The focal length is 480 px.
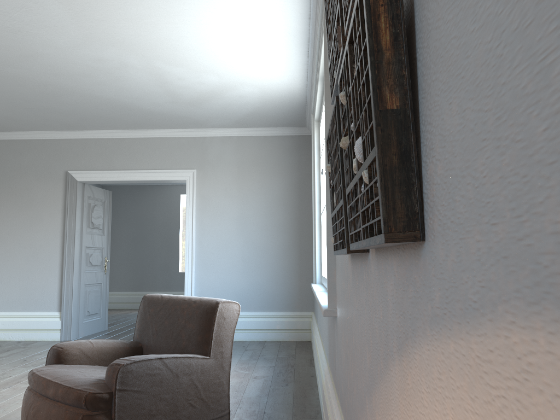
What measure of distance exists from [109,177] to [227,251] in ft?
6.14

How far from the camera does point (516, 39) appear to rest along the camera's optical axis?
1.28 feet

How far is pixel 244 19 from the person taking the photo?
3497mm

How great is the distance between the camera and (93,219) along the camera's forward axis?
6814 mm

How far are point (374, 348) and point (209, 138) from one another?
5.57 m

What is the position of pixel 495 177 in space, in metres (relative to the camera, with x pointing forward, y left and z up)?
(0.44, -0.19, 0.03)

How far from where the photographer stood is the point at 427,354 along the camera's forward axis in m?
0.67

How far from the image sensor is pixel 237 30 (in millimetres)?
3672

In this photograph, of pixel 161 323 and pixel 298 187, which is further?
pixel 298 187

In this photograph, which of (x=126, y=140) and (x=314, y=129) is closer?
(x=314, y=129)

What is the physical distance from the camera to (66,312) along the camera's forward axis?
6.25 m

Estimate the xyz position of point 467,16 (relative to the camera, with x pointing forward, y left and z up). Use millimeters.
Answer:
(503, -195, 198)

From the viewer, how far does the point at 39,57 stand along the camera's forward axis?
414 centimetres

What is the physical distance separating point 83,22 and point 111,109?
209 cm

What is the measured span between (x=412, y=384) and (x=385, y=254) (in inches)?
11.7

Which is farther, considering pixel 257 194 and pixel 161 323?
pixel 257 194

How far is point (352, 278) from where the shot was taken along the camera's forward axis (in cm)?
163

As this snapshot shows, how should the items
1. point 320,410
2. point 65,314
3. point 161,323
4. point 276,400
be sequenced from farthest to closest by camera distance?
point 65,314
point 276,400
point 320,410
point 161,323

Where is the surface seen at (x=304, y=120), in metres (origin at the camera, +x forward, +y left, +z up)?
(6.02, -0.30, 1.08)

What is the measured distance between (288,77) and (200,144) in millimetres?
2187

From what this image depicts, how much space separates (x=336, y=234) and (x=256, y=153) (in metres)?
4.92

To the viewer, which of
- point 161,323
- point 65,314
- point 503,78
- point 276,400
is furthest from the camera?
point 65,314

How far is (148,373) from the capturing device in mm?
2309
